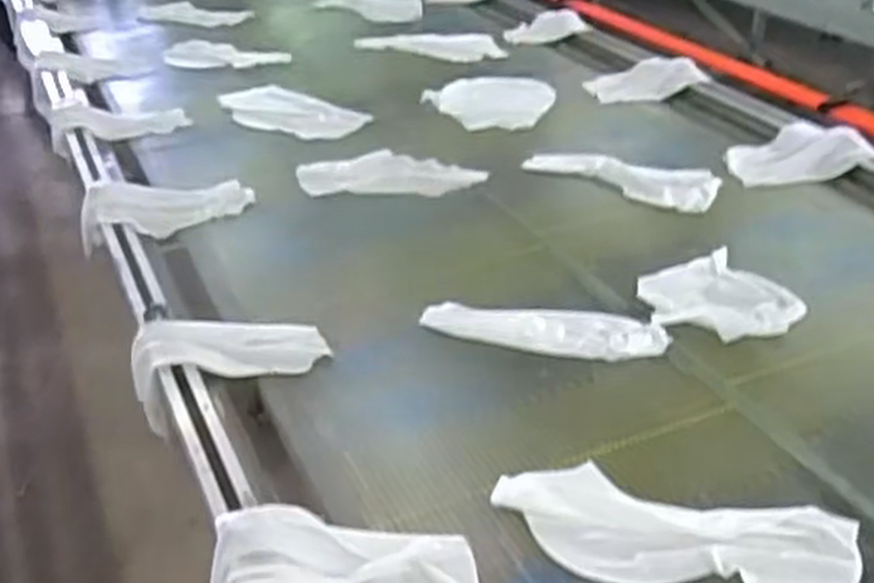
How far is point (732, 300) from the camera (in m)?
1.372
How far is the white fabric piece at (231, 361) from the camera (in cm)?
134.2
